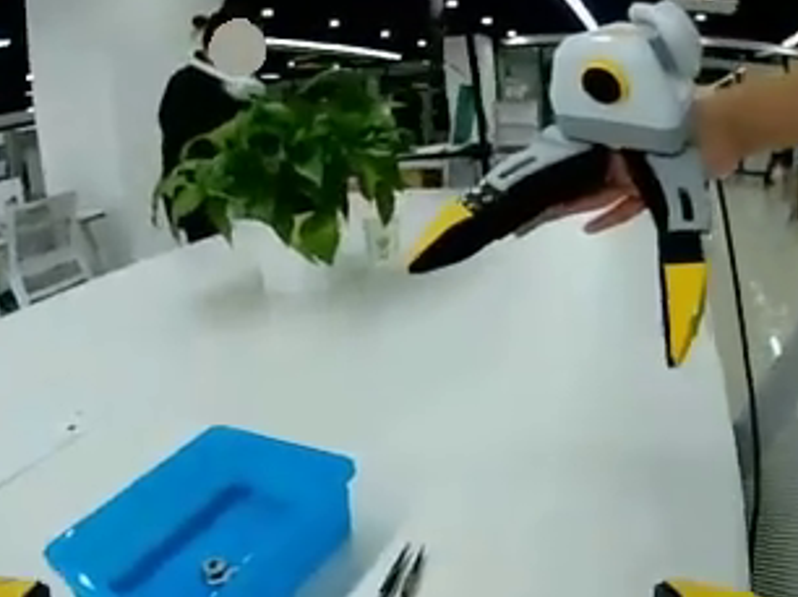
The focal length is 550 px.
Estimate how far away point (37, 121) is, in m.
3.218
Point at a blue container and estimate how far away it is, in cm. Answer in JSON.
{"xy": [199, 551], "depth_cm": 33.4}
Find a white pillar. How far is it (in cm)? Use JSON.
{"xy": [108, 14], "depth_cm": 264.0}
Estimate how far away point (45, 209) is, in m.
2.544
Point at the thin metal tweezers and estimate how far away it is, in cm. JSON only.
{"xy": [397, 595], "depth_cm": 29.1}
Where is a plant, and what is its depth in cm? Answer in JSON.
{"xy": [316, 139], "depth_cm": 70.2}
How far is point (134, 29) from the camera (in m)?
2.826
